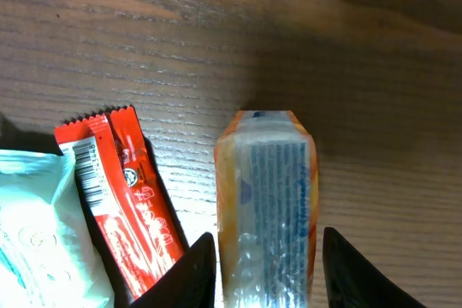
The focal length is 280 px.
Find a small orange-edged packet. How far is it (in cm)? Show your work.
Position in the image: (121, 192)
Opposite edges: (92, 214), (159, 190)
Apparent size = sqrt((159 - 92)^2 + (214 - 190)^2) = 71 px
Actual size: about 2.9 cm
Depth = focal length * actual size / apparent size = 280 * 2.9 / 71 = 11.4 cm
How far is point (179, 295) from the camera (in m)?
0.059
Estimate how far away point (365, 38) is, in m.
0.116
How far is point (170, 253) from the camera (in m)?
0.127
